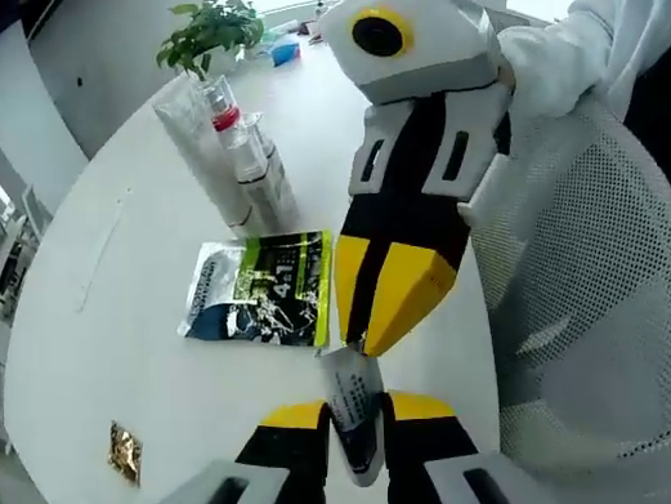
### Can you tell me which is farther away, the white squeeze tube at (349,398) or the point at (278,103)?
point at (278,103)

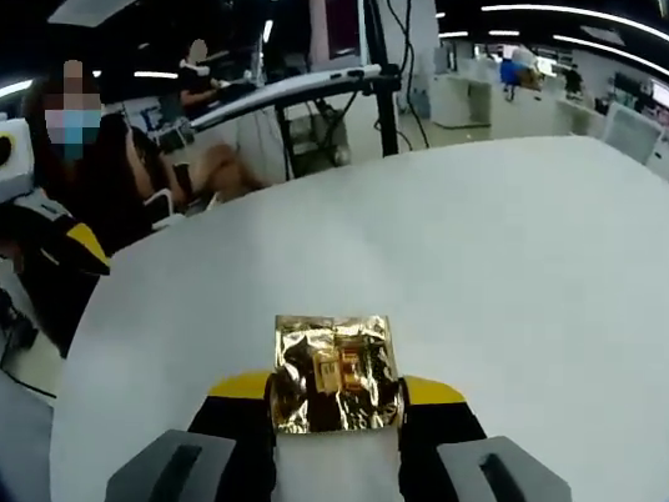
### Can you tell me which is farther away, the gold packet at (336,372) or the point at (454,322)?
point at (454,322)

